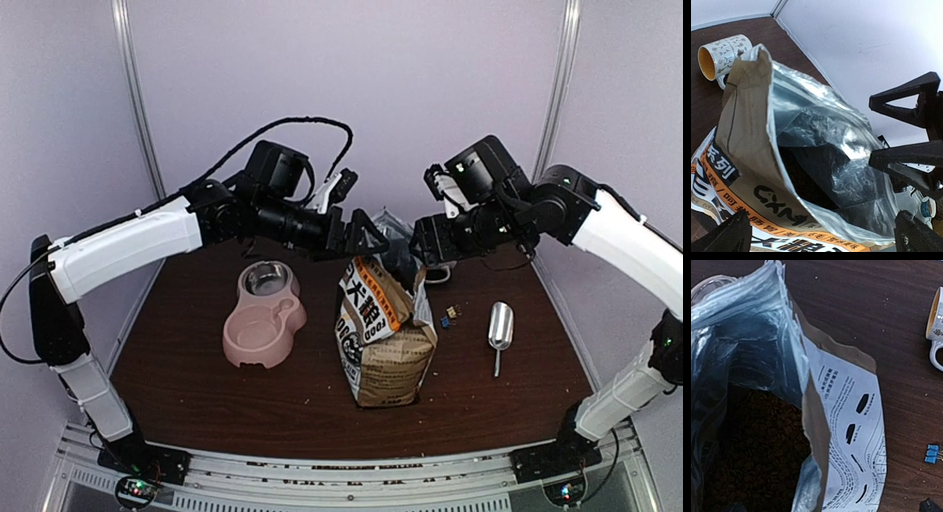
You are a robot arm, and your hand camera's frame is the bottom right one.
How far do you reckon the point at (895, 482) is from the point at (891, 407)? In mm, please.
112
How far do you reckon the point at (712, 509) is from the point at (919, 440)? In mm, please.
293
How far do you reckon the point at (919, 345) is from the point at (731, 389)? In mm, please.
307
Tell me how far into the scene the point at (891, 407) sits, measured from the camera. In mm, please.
397
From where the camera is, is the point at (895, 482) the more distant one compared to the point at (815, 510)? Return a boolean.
True
